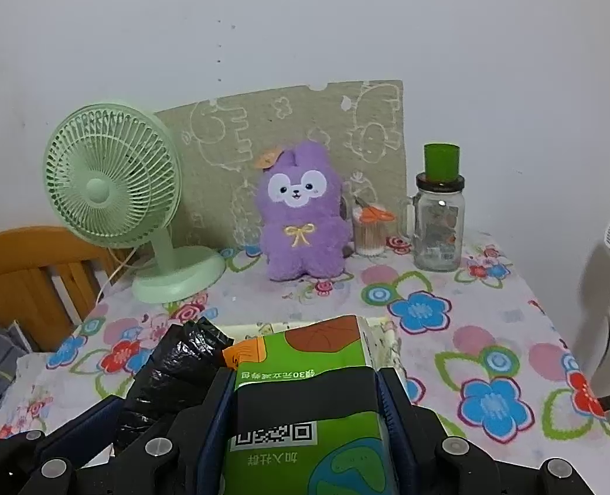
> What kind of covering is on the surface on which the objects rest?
The objects rest on a tablecloth with a colourful floral pattern.
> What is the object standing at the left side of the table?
It is a pale green electric fan.
> How far away does the green tissue pack at (310,413) sit from the point where this was shot? Tell me briefly.
Maybe 88 mm.
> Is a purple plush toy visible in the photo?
Yes, it is.
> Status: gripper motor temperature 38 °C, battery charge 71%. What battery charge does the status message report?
The reported battery charge is 71%.
> depth of point (302,170)
Tell me briefly.
Point (302,170) sits about 557 mm away.
